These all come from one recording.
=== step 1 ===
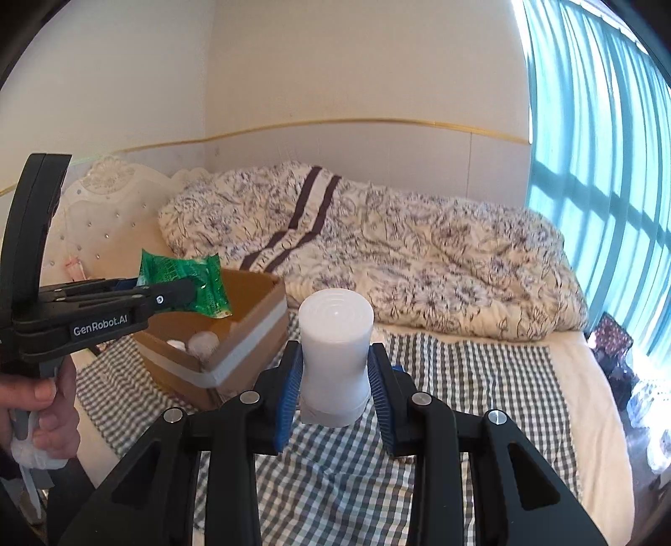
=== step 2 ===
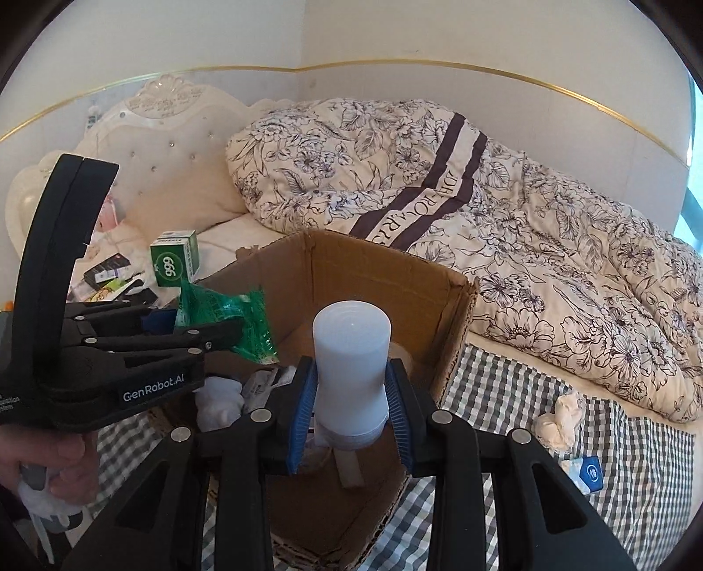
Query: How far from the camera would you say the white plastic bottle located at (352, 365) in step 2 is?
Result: 10.3 cm
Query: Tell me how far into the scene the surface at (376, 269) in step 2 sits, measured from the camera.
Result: 30.0 cm
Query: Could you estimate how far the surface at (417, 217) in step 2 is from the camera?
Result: 53.1 cm
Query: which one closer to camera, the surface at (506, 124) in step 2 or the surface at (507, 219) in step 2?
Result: the surface at (507, 219) in step 2
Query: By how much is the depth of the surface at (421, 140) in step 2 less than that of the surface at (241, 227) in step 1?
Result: 33.5 cm
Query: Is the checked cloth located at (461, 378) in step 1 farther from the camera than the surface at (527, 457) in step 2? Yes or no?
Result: yes
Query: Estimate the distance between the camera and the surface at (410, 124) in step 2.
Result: 60.8 cm
